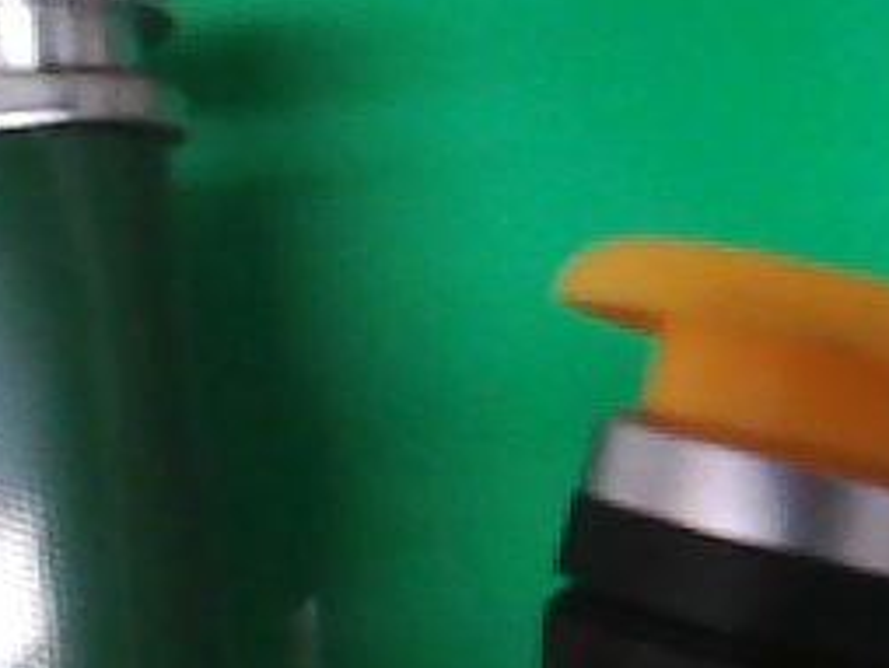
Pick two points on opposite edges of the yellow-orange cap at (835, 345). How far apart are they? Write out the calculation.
Actual size ≈ 1.3 cm
Edge pixels: (805, 466), (854, 273)
Size in the image = √((854 − 805)² + (466 − 273)²) = 199 px
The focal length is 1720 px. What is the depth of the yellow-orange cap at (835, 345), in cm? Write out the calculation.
Depth = focal length × actual size / size in the image = 1720 × 1.3 / 199 = 11.2 cm
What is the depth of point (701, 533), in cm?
10.8
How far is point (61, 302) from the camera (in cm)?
17.6
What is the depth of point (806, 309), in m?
0.110
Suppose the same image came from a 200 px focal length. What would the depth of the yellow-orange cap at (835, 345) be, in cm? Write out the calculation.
Depth = focal length × actual size / size in the image = 200 × 1.3 / 199 = 1.3 cm
